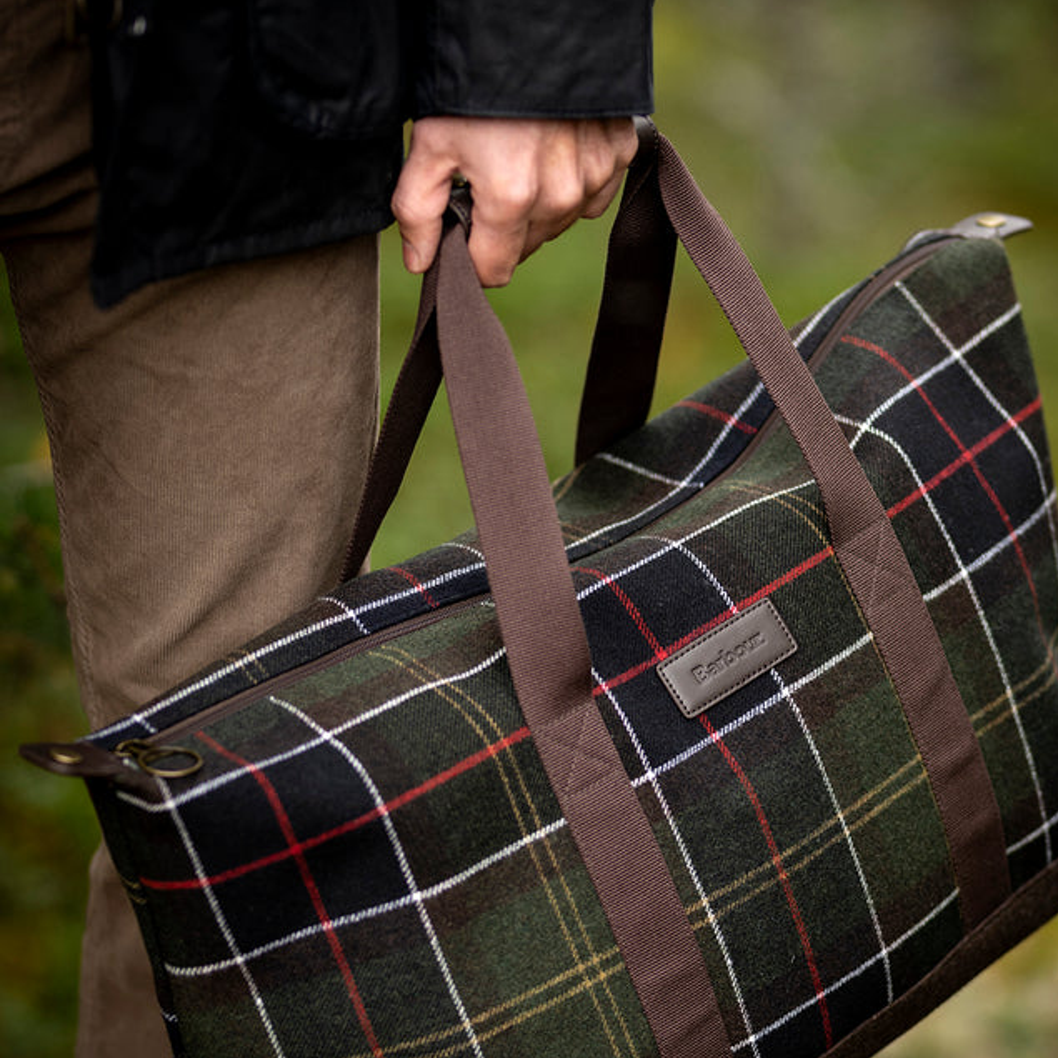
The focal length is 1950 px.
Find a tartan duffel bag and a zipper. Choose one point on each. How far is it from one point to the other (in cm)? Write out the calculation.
Tartan duffel bag: at (625, 770), depth ≈ 99.3 cm
Zipper: at (189, 757), depth ≈ 91.5 cm
Offset across the image ≈ 20.6 cm
Depth offset = 99.3 − 91.5 = 7.8 cm
Distance = √(offset across the image² + depth offset²) = √(20.6² + 7.8²) = 22.0 cm
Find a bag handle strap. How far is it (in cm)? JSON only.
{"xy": [563, 637], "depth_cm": 97.3}
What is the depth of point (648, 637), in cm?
102.1
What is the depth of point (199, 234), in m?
0.931
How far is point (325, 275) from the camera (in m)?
1.005
